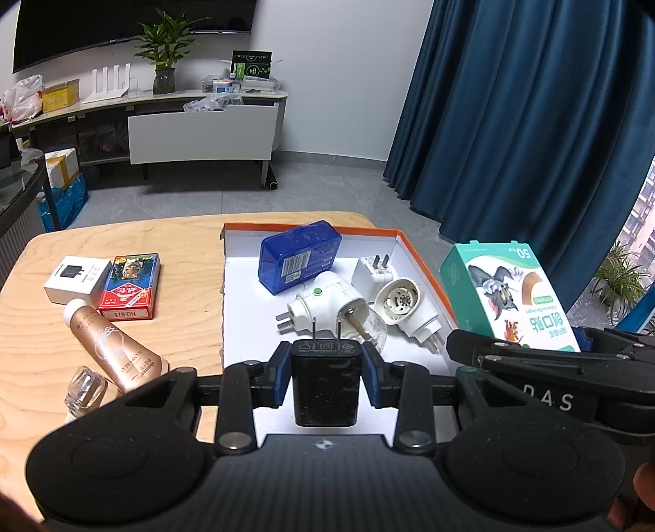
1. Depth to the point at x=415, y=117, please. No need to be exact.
That's 141 cm.
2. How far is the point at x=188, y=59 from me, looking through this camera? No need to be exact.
Maybe 111 cm.
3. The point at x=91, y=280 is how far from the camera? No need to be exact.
25 cm from the camera.
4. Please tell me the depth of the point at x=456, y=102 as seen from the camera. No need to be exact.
Approximately 111 cm.
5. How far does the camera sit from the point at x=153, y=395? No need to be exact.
Its depth is about 8 cm.
